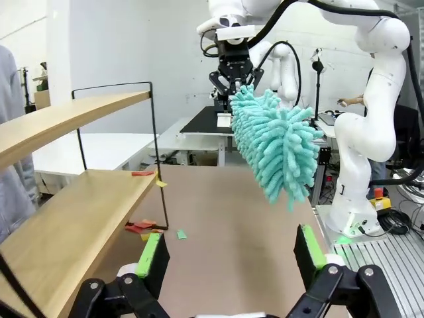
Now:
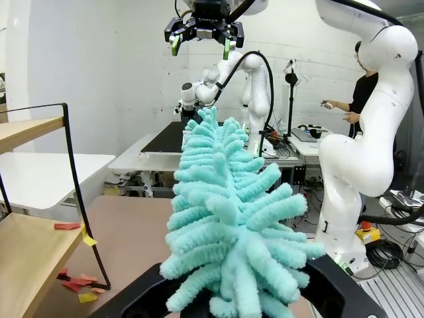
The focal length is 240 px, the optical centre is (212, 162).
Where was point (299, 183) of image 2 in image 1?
[324, 163]
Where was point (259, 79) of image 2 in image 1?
[287, 66]
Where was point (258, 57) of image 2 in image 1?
[286, 47]
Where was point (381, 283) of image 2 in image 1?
[390, 245]
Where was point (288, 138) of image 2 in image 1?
[315, 122]
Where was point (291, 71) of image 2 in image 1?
[317, 59]
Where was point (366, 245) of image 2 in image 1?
[378, 211]
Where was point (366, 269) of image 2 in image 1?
[377, 231]
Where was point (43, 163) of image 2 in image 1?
[90, 142]
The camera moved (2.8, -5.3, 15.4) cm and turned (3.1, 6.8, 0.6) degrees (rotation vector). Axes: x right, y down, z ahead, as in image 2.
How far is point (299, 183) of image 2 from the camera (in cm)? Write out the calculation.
Same point in image 1: (324, 163)
Lens distortion: too large to triangulate
Depth by eye ≈ 175.9 cm
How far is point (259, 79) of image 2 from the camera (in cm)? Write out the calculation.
Same point in image 1: (287, 66)
Lens distortion: too large to triangulate
Depth by eye ≈ 158.2 cm
